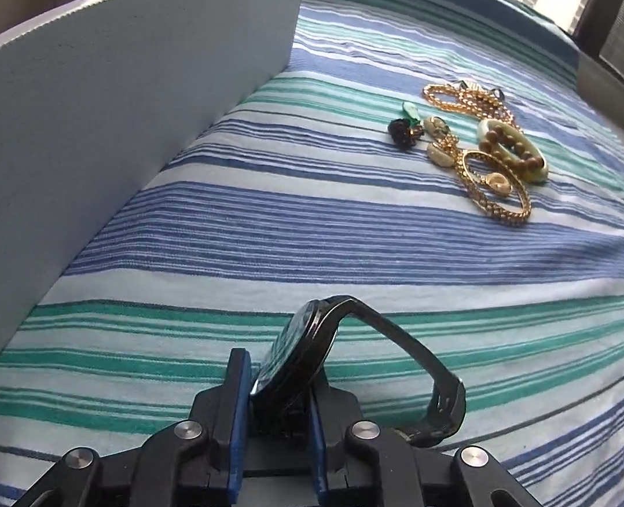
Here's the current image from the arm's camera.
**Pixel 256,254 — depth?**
155 millimetres

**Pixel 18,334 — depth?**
104 millimetres

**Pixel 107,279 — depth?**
128 millimetres

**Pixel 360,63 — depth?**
324 millimetres

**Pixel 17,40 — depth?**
60 millimetres

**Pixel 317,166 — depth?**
203 millimetres

